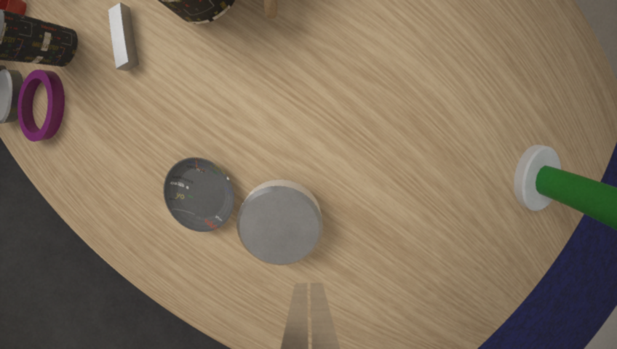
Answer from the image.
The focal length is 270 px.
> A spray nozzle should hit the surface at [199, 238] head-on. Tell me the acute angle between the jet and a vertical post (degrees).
0°.
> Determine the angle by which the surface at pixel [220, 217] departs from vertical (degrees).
47°.
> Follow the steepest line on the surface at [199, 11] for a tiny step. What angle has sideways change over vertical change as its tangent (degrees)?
0°.
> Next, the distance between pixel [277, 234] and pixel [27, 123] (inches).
15.8 in.
